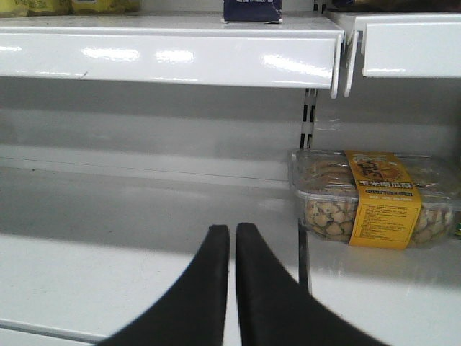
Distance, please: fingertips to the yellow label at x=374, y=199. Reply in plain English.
The gap from the gripper tips to the yellow label at x=374, y=199 is around 365 millimetres.
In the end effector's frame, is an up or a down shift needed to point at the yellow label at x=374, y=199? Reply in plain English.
In gripper coordinates, pointing straight at the yellow label at x=374, y=199 requires the gripper to move down.
